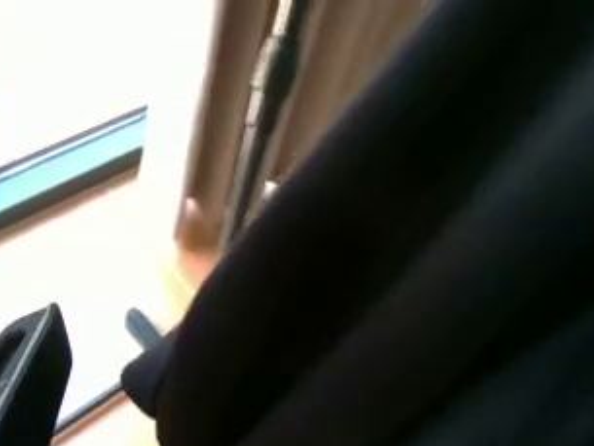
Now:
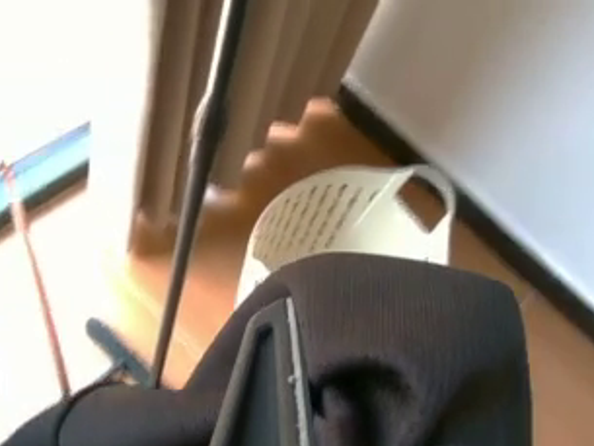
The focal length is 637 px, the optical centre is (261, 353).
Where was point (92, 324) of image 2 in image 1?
[132, 314]
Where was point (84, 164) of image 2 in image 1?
[138, 151]
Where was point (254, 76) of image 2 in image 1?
[326, 61]
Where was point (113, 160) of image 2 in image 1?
[167, 140]
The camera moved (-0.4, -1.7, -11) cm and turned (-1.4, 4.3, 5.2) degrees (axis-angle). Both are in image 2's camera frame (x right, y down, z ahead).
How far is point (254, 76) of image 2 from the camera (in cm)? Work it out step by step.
Same point in image 1: (326, 61)
Lens distortion: small
Corrected for the turn = (326, 61) rotated by (1.4, -4.3, -5.2) degrees = (251, 40)
Parallax in y = 40 - 76 = -36 px
Pixels from centre = 40 - 353 = -313 px
Depth = (focal length · move down - pixels from centre · move ahead) / parallax = (637 · (-1.7) - (-313) · (-11)) / (-36) = (-1082.9 - 3443) / (-36) = -4525.9 / (-36) = 125.7 cm
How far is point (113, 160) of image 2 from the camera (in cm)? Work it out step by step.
Same point in image 1: (167, 140)
Lens distortion: small
Corrected for the turn = (167, 140) rotated by (1.4, -4.3, -5.2) degrees = (96, 131)
Parallax in y = 131 - 160 = -29 px
Pixels from centre = 131 - 353 = -222 px
Depth = (focal length · move down - pixels from centre · move ahead) / parallax = (637 · (-1.7) - (-222) · (-11)) / (-29) = (-1082.9 - 2442) / (-29) = -3524.9 / (-29) = 121.5 cm
